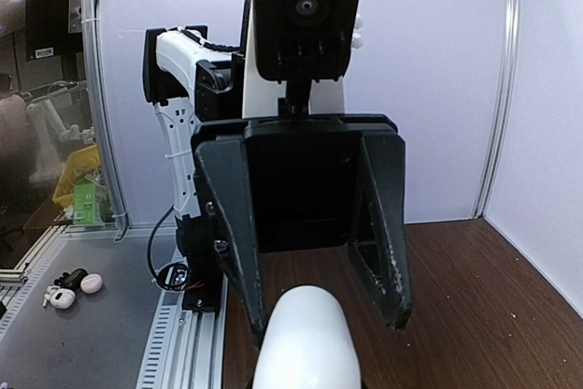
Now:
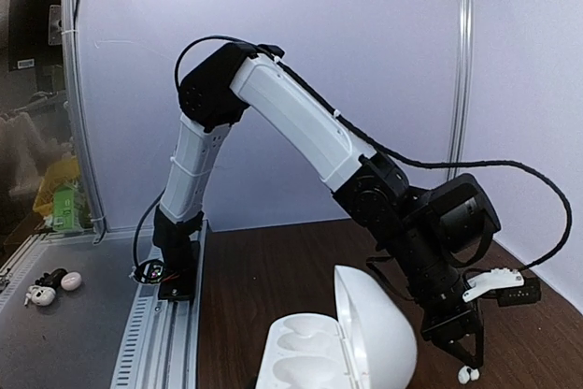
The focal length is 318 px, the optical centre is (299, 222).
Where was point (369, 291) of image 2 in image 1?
moved
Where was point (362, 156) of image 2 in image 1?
moved
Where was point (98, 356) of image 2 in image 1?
[120, 368]
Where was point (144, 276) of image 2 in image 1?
[167, 281]
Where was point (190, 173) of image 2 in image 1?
moved
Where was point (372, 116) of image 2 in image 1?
[410, 119]
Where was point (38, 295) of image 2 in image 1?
[57, 297]
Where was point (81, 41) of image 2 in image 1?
[103, 30]
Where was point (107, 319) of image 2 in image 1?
[129, 327]
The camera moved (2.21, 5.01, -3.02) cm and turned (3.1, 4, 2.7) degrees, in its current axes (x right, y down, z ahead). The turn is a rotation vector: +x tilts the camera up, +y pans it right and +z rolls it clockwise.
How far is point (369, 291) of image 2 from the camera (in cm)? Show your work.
Same point in image 1: it moved, so can't triangulate
Estimated depth: about 8.4 cm
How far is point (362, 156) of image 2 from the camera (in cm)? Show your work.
Same point in image 1: it moved, so can't triangulate
Estimated depth: about 31.3 cm
